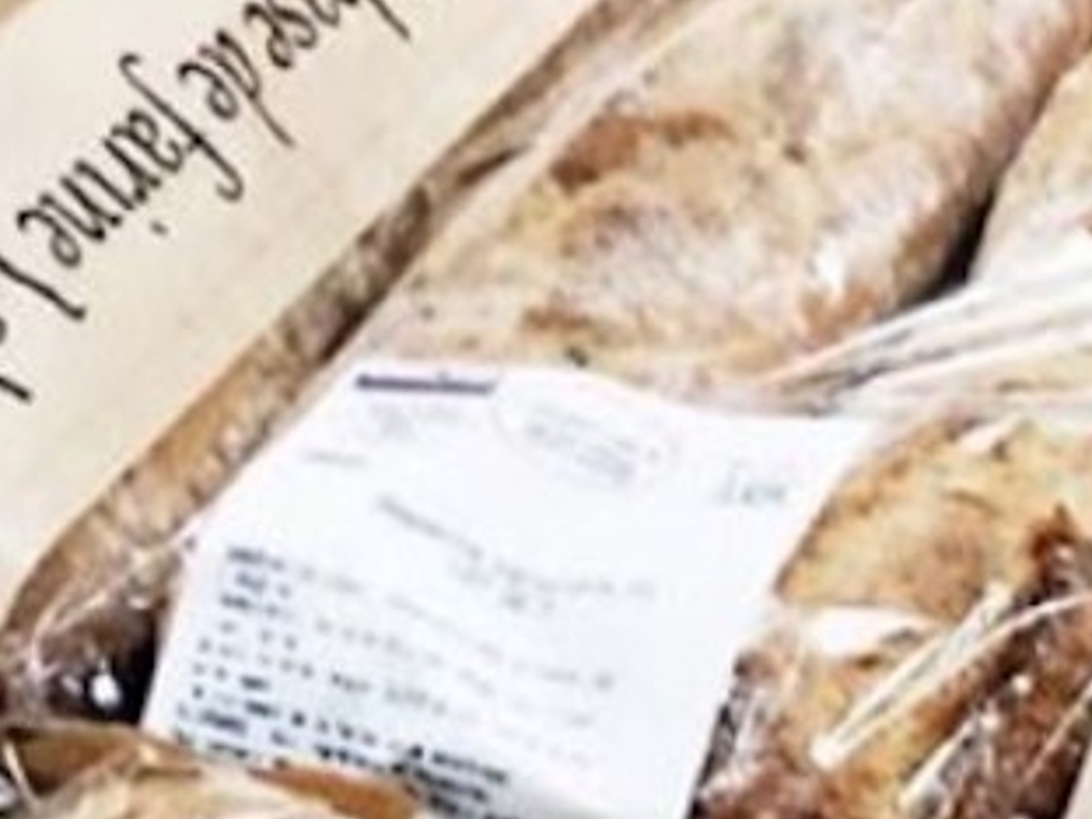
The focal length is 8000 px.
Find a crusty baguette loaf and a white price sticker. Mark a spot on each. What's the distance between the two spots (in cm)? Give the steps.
Crusty baguette loaf: at (673, 162), depth ≈ 143.5 cm
White price sticker: at (498, 596), depth ≈ 133.3 cm
Difference in the image plane ≈ 9.6 cm
Depth difference = 143.5 - 133.3 = 10.2 cm
Total distance = √(difference in the image plane² + depth difference²) = √(9.6² + 10.2²) = 14.0 cm
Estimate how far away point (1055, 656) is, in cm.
130.4
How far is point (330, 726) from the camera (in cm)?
133.1
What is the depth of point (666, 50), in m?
1.476
